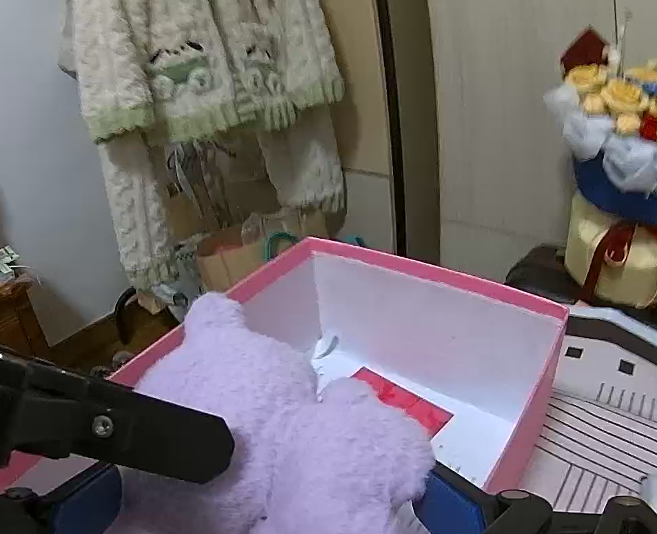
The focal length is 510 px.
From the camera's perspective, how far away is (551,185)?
0.912 meters

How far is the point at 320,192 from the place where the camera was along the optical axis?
1.294 m

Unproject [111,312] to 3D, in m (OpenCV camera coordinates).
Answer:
(-0.737, 0.143, 1.639)

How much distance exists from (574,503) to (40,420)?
0.335 metres

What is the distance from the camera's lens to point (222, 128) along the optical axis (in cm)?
96.8

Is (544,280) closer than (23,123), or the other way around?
(544,280)

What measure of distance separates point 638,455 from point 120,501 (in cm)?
36.8

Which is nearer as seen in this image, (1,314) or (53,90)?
(1,314)

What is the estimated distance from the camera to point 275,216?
1237mm

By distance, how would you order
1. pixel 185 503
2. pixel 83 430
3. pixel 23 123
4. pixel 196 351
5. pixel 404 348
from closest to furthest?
pixel 83 430
pixel 185 503
pixel 196 351
pixel 404 348
pixel 23 123

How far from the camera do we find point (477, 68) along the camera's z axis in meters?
0.894

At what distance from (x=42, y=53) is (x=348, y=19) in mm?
861

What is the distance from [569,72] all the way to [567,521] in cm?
74.1

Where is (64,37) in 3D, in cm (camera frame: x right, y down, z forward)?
(-72.6, -70.1, 124.7)

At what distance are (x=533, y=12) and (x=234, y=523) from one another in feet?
3.065

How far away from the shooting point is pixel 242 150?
1404mm

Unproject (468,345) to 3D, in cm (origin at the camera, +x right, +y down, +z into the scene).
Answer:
(9.9, 5.3, 35.0)

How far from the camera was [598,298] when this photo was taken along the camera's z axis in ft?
2.379

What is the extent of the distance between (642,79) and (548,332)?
501 mm

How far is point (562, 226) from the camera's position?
0.934m

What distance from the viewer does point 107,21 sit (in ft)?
2.587

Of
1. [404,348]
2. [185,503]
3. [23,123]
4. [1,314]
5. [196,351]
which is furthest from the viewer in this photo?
[23,123]

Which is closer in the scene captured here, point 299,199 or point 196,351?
point 196,351
